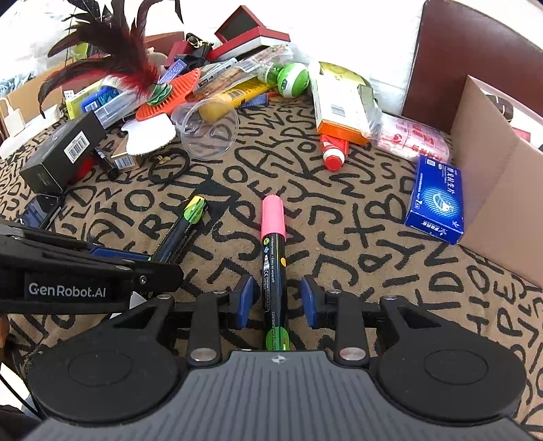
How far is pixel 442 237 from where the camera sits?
19.8cm

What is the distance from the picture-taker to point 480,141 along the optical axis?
7.63 inches

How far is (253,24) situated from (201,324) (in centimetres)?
56.2

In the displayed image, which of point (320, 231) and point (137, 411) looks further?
point (320, 231)

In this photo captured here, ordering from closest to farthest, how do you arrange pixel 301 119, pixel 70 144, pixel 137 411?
pixel 137 411
pixel 70 144
pixel 301 119

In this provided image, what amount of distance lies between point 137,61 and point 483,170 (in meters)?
0.401

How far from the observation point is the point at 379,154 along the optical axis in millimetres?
285

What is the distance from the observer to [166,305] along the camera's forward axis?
0.079 meters

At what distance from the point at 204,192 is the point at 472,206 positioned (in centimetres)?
25.0

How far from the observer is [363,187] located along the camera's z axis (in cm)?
24.3

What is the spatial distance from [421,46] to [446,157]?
0.228 metres

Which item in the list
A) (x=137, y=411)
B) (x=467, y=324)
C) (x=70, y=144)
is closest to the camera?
(x=137, y=411)

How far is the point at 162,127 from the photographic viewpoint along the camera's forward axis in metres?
0.253

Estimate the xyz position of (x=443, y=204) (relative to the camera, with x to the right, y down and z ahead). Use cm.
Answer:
(15.7, -1.7, 20.6)

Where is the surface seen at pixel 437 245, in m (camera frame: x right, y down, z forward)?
(0.143, 0.022, 0.196)

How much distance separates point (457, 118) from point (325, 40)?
0.932 ft

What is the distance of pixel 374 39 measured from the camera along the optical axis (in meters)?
0.348

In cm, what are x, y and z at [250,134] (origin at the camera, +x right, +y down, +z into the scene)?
(-3.5, -10.8, 30.0)

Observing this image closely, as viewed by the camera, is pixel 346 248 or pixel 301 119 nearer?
pixel 346 248

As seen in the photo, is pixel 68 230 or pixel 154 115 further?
pixel 154 115

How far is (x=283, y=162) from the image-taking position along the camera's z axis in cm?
26.3

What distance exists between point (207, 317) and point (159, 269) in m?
0.068

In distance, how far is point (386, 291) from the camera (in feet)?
0.550
